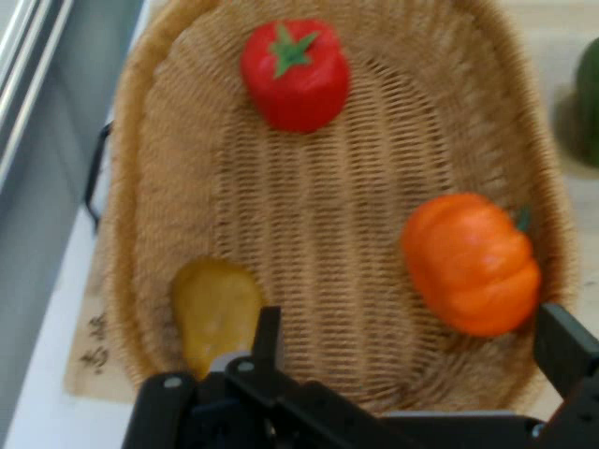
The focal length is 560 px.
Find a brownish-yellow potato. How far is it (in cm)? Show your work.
Location: (217, 295)
Opposite edges: (177, 324), (262, 304)
Size in the image = √((262 − 177)² + (324 − 304)²) = 87 px
Real size ≈ 5.1 cm
Depth = focal length × real size ÷ size in the image = 560 × 5.1 ÷ 87 = 32.8 cm
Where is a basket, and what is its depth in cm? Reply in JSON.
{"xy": [442, 117], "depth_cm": 41.3}
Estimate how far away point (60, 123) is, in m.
0.642
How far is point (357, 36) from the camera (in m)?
0.445
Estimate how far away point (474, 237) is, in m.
0.297
